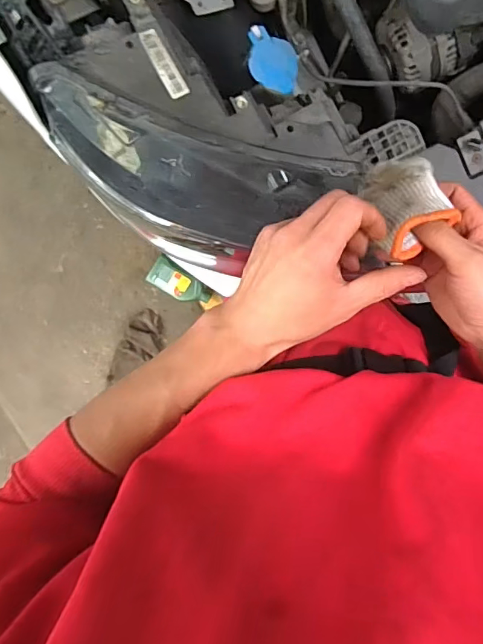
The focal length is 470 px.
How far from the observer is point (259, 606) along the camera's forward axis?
0.725ft

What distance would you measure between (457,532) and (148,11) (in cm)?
56.0

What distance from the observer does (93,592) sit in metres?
0.25

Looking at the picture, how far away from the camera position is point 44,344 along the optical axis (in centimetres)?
182.2

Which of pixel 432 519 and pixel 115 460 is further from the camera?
pixel 115 460

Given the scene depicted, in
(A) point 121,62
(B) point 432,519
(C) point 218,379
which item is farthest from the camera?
(A) point 121,62

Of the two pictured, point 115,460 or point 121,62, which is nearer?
point 115,460

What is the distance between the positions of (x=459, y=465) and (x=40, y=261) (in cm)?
171.6

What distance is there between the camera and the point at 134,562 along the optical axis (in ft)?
0.84

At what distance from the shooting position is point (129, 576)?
0.815 ft

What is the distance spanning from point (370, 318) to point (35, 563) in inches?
11.99

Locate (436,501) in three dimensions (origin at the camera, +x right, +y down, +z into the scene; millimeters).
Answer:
(107, 94, 249)

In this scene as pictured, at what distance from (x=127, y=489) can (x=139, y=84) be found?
40.8 cm

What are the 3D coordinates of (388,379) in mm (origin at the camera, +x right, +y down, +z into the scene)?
(116, 41, 350)

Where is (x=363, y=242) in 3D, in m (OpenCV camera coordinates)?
(0.100, -0.065, 0.356)

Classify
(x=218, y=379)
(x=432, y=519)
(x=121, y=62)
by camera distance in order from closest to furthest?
(x=432, y=519) < (x=218, y=379) < (x=121, y=62)

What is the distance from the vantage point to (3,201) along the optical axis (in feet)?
5.64

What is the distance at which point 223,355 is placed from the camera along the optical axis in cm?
35.8

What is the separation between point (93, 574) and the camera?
25.5 cm

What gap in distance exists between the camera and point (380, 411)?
33.6 centimetres

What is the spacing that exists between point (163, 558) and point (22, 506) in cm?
16.0

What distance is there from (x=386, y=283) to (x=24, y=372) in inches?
69.91

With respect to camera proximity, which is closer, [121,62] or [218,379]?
[218,379]
